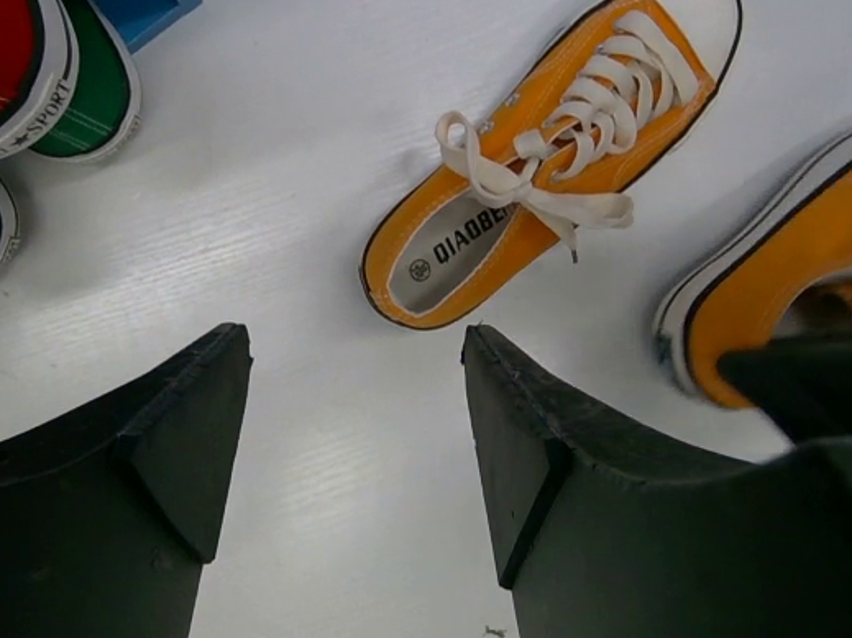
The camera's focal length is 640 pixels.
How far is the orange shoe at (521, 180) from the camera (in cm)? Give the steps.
True size ~ 23.5 cm
Edge pixels: (367, 295), (741, 19)
Size in pixels = sqrt((741 - 367)**2 + (295 - 19)**2) = 465 px
Distance = focal length * true size / size in pixels = 640 * 23.5 / 465 = 32.3 cm
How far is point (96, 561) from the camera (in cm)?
7.2
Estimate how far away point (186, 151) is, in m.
0.34
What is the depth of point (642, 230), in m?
0.36
